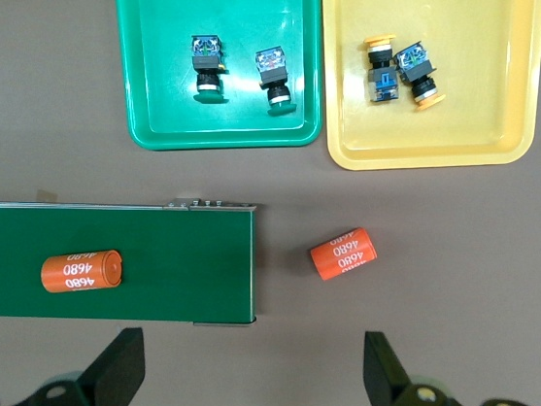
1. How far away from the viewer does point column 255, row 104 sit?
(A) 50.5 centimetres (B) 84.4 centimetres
(A)
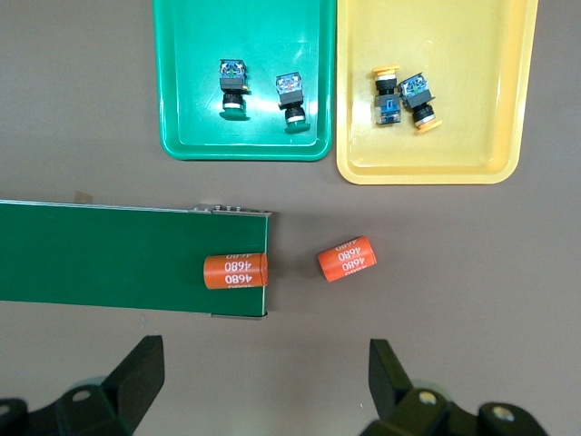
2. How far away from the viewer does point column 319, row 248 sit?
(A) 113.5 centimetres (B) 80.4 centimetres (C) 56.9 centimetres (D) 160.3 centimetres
(C)
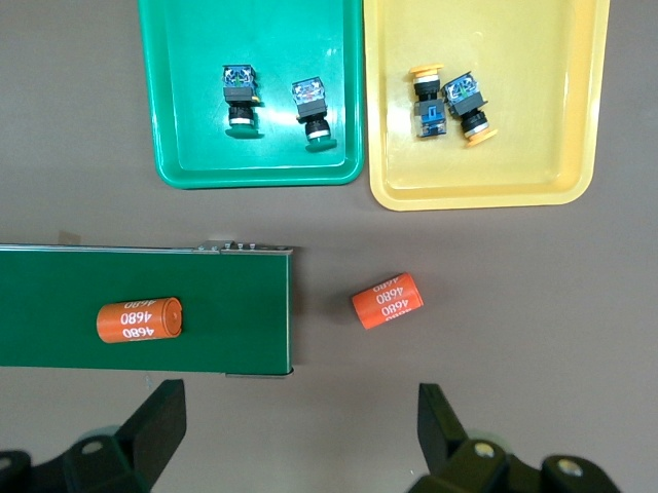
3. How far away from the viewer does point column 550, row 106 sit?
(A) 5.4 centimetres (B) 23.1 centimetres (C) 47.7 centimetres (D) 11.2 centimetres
(C)
